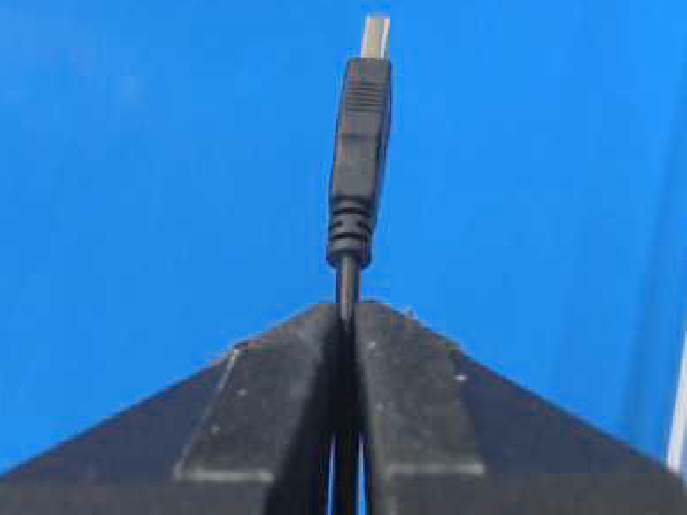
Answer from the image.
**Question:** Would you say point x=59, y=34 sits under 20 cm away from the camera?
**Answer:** No

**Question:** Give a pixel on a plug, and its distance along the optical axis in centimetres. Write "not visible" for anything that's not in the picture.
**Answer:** x=363, y=133, 17.0 cm

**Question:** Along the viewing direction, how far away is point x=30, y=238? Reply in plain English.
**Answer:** Maybe 26.5 cm.

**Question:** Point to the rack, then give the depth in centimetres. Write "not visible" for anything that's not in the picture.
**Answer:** not visible

